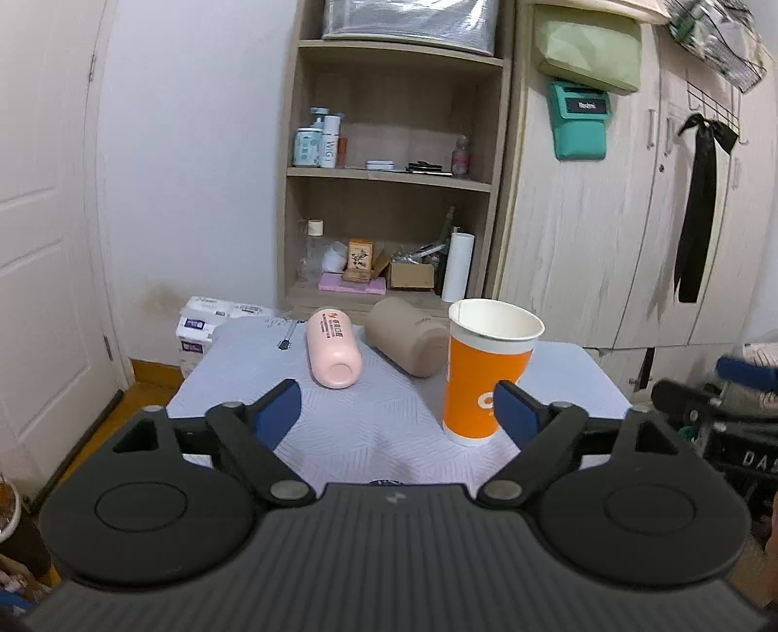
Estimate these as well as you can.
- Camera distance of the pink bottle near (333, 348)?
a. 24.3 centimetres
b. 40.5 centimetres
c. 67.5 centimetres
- b. 40.5 centimetres
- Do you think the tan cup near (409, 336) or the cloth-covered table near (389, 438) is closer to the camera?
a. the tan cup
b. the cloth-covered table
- b. the cloth-covered table
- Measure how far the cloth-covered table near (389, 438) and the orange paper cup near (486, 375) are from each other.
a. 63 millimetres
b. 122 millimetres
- b. 122 millimetres
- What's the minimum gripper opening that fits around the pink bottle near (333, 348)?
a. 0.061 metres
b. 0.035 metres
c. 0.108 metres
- a. 0.061 metres
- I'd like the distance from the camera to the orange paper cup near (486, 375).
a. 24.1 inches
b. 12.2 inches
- b. 12.2 inches
